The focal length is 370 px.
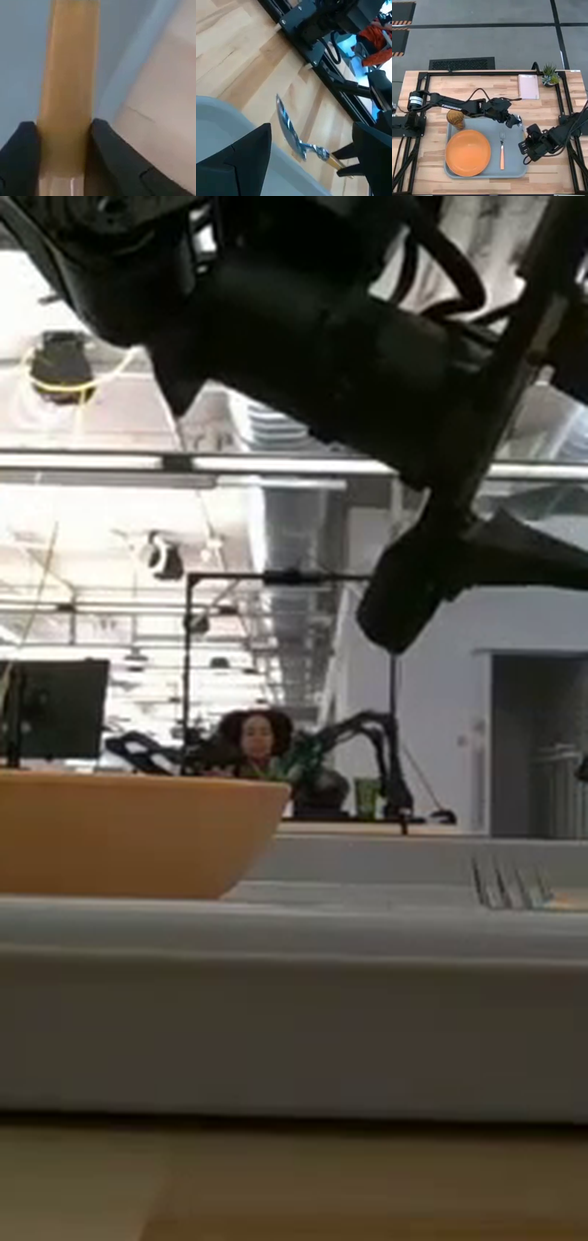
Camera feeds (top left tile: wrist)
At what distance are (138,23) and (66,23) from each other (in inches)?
3.70

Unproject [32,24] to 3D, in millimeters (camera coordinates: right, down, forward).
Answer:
(-36, -41, 204)

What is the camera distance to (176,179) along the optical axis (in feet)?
0.670

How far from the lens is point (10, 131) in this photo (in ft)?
0.673

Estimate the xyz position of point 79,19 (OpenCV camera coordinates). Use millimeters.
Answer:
(-5, -21, 98)

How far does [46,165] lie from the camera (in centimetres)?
9.9

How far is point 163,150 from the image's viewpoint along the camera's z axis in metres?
0.204

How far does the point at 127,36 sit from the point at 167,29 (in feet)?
0.083

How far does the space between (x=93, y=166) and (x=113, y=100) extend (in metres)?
0.108

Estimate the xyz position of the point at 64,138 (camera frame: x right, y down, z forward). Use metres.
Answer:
(-0.009, 0.010, 0.098)

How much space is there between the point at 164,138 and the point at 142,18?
6.2cm

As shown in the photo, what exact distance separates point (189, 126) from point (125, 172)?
13.3cm

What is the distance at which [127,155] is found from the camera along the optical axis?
8.5cm

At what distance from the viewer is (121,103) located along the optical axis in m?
0.204

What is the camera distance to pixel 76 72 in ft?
0.325

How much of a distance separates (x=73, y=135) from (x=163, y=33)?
0.389ft

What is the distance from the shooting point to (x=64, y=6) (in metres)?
0.098

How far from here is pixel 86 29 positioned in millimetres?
99
